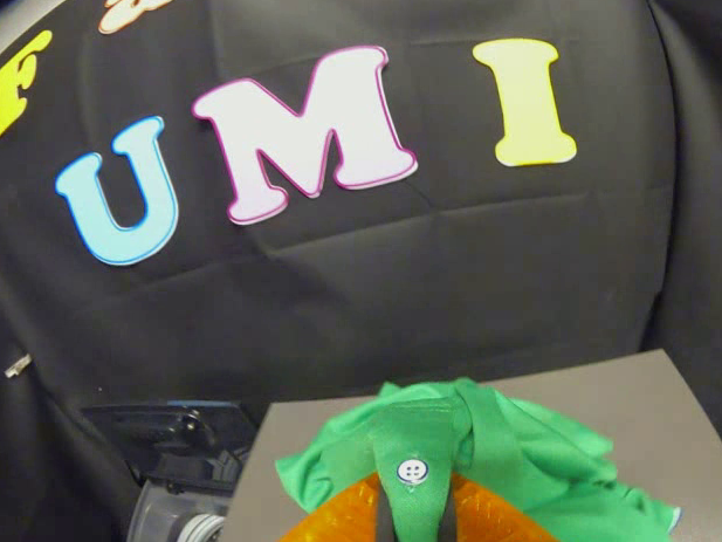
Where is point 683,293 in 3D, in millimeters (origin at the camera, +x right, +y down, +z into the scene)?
(713, 32, 634)

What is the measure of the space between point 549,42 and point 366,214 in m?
0.552

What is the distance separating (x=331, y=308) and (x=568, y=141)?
626 mm

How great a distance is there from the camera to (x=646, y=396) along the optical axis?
0.239m

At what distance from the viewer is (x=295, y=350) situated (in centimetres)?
84.7

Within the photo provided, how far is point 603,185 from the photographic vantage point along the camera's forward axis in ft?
2.179

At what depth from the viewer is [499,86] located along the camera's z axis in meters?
0.613

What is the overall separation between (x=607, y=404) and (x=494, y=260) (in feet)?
1.722

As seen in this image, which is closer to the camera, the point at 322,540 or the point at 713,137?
the point at 322,540

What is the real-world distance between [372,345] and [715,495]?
0.738 meters

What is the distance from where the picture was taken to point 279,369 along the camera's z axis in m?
0.871

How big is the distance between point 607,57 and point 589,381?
0.742 m

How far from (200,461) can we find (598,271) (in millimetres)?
875

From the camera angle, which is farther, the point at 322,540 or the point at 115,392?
the point at 115,392

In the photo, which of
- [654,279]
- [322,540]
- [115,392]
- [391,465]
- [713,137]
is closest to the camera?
[322,540]

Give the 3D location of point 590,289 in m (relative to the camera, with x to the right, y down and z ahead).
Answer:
(0.512, 0.036, 0.754)

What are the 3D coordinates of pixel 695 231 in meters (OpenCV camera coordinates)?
(0.680, -0.126, 0.571)

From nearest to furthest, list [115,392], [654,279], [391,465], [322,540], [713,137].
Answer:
[322,540], [391,465], [713,137], [654,279], [115,392]

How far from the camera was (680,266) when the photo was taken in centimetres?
63.4

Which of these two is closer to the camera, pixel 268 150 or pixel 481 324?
pixel 268 150

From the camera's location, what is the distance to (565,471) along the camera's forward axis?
4.83 inches

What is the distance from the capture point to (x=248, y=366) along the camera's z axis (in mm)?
873

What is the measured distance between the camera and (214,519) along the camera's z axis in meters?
0.503
